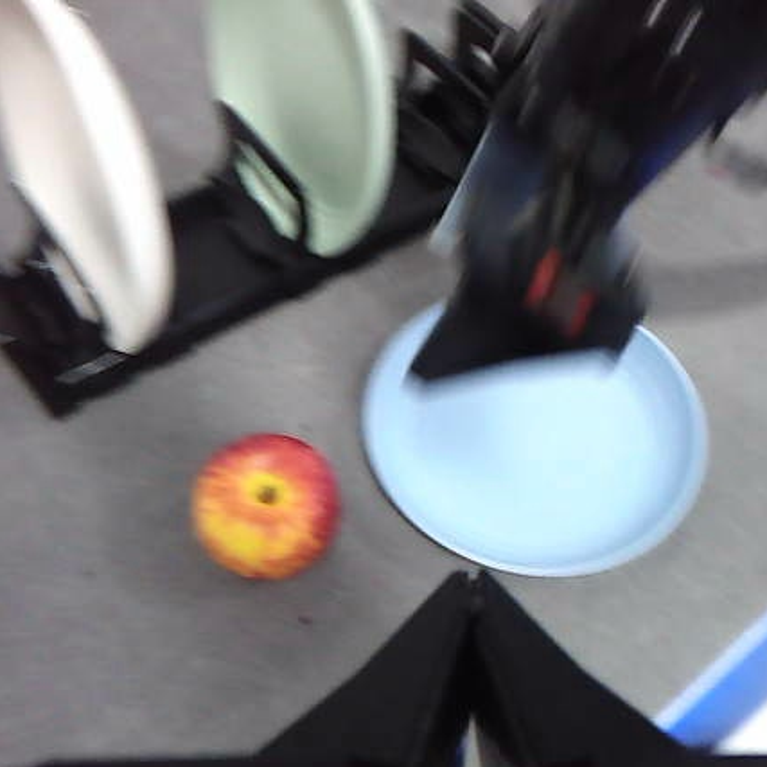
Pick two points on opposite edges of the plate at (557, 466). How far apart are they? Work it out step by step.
Actual size ~ 20.4 cm
Opposite edges: (362, 427), (705, 464)
Size in the image = sqrt((705 - 362)**2 + (464 - 427)**2) = 345 px
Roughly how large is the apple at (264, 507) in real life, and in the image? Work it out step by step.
Actual size ~ 7.4 cm
Opposite edges: (193, 507), (338, 507)
Size in the image = 338 - 193 = 145 px
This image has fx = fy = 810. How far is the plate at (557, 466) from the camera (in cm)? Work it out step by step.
Distance from the camera = focal length * actual size / size in the image = 810 * 20.4 / 345 = 47.9 cm
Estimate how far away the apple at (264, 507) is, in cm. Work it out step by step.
Distance from the camera = focal length * actual size / size in the image = 810 * 7.4 / 145 = 41.3 cm
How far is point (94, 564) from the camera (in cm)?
45.1
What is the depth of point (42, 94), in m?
0.485
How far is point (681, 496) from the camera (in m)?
0.470
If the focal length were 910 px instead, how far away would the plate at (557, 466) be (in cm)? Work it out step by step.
Distance from the camera = focal length * actual size / size in the image = 910 * 20.4 / 345 = 53.8 cm
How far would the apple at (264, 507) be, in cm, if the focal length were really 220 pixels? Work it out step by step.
Distance from the camera = focal length * actual size / size in the image = 220 * 7.4 / 145 = 11.2 cm
